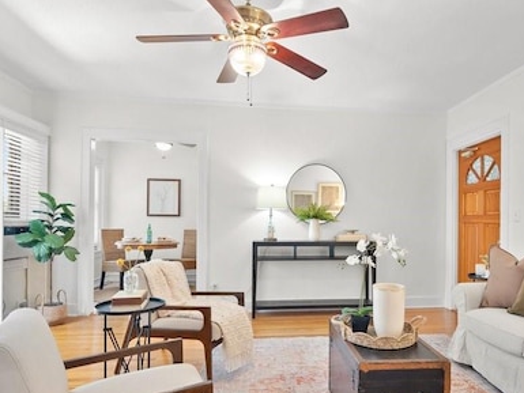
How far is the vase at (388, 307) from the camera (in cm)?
208.8
